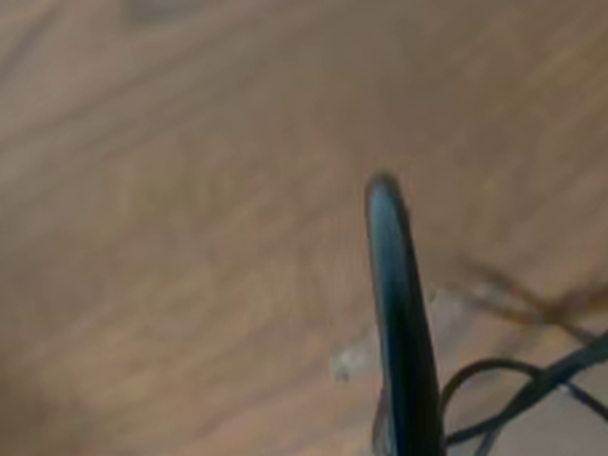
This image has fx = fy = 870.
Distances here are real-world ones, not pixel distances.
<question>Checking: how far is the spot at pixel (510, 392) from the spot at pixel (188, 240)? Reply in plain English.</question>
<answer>They're about 6.9 inches apart.</answer>
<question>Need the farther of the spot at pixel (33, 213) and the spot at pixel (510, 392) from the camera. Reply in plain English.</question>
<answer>The spot at pixel (33, 213) is further.</answer>
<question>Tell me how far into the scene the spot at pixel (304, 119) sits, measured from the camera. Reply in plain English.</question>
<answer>I'd estimate 17.0 inches.</answer>
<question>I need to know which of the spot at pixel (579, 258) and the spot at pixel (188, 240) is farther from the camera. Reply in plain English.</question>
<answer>The spot at pixel (188, 240), it's more distant.</answer>
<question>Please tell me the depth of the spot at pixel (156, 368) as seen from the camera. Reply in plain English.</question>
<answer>Maybe 17.2 inches.</answer>
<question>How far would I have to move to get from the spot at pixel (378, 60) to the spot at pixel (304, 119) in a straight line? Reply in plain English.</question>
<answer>About 1.8 inches, straight-line.</answer>
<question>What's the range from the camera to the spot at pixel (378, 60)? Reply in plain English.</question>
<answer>Approximately 16.7 inches.</answer>
